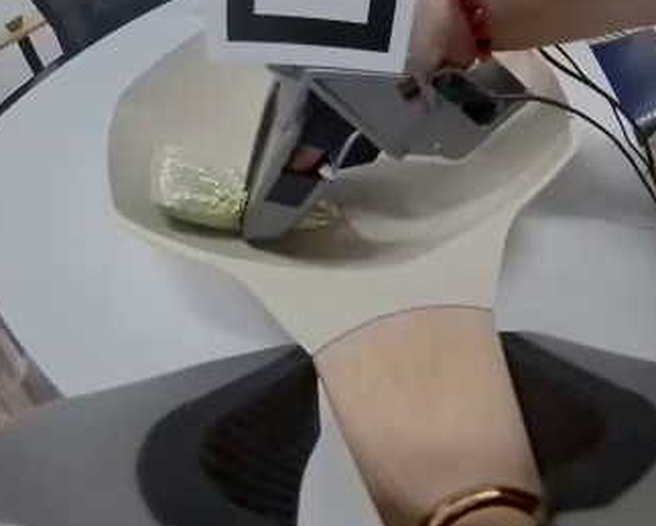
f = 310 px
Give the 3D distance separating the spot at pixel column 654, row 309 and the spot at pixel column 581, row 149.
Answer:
approx 17.1 centimeters
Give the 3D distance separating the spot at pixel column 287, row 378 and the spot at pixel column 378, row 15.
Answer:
approx 11.4 centimeters
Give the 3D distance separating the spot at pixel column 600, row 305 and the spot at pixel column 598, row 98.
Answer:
approx 30.0 centimeters
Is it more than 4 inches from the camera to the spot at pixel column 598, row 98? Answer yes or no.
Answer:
yes
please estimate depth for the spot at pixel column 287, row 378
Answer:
Around 9.9 centimeters.
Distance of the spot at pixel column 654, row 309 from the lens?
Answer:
Maybe 14.7 centimeters.
